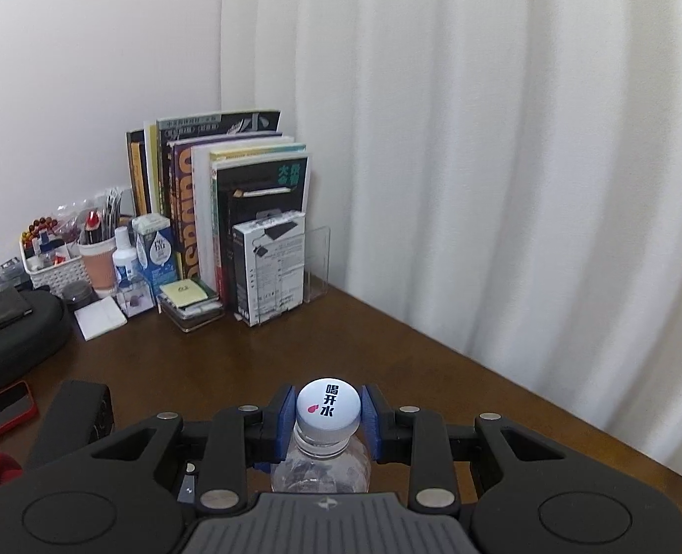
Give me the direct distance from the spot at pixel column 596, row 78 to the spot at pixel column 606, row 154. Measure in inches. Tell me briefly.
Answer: ~3.5 in
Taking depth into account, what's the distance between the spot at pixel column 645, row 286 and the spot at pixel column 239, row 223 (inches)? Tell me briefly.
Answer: 20.7 in
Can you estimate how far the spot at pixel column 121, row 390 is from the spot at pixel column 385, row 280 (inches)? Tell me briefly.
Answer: Straight line: 17.0 in.
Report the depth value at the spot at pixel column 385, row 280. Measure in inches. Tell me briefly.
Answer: Maybe 24.0 in.
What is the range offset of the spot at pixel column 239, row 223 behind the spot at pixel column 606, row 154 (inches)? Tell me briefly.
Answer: Something like 6.4 in.
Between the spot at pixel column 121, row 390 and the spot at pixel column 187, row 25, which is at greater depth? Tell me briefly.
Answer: The spot at pixel column 187, row 25.
